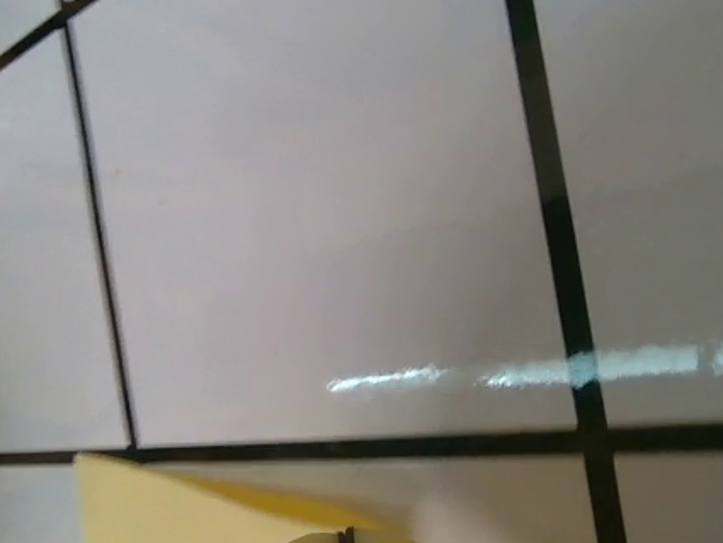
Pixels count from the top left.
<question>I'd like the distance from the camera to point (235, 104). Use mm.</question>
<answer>124 mm</answer>
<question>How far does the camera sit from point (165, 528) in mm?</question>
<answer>139 mm</answer>
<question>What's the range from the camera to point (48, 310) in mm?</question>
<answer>161 mm</answer>
